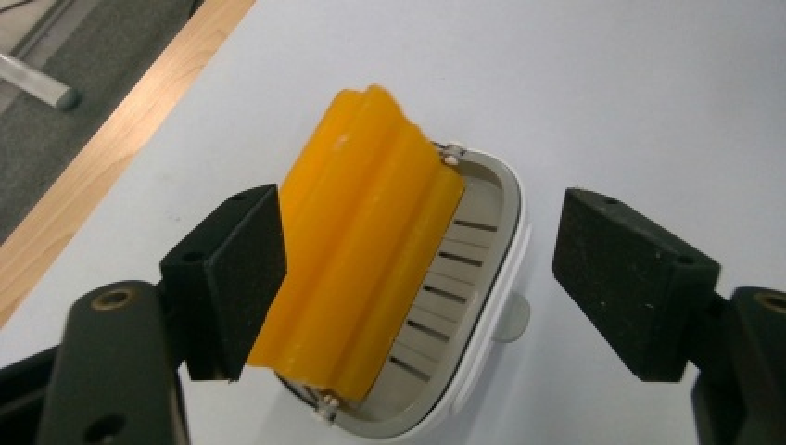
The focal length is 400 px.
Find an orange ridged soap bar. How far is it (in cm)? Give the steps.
Pixel: (371, 190)
Opposite edges: (285, 378), (405, 118)
Span in pixels = √((405 - 285)² + (378 - 118)²) = 286 px
True span ≈ 11.7 cm
Distance = focal length × true span / span in pixels = 400 × 11.7 / 286 = 16.4 cm
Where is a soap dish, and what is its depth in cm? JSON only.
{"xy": [468, 314], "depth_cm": 16.2}
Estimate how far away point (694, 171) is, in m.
0.218
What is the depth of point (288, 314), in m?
0.155
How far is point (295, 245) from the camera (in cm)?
15.7
